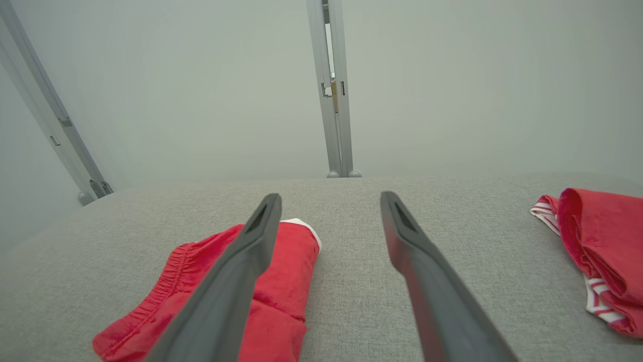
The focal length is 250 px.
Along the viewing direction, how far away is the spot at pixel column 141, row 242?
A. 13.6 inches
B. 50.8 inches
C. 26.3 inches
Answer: A
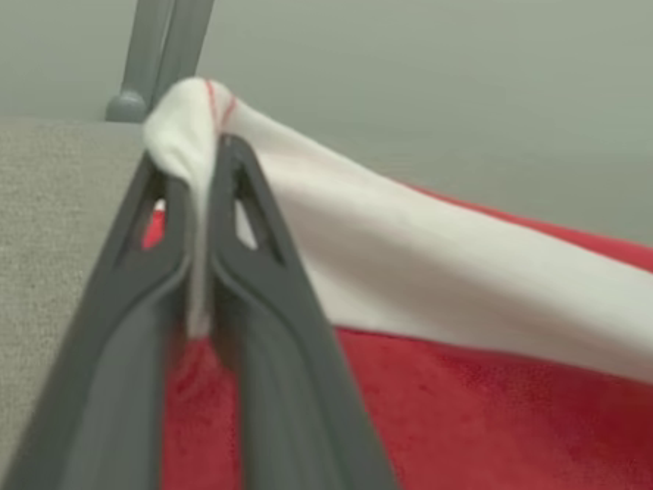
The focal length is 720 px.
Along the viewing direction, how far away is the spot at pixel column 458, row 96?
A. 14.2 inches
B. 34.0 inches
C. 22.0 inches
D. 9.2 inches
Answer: B
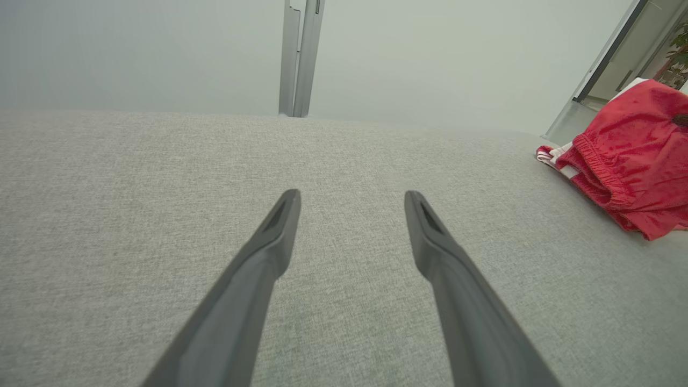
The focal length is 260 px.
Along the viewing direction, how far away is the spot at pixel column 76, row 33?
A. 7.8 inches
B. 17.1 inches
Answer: B
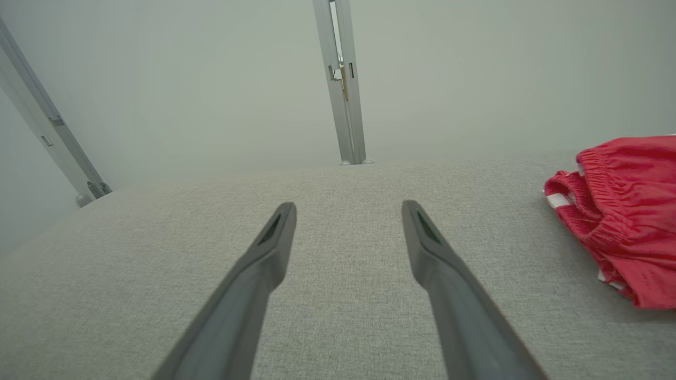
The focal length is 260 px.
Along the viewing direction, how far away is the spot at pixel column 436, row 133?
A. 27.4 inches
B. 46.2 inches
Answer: A
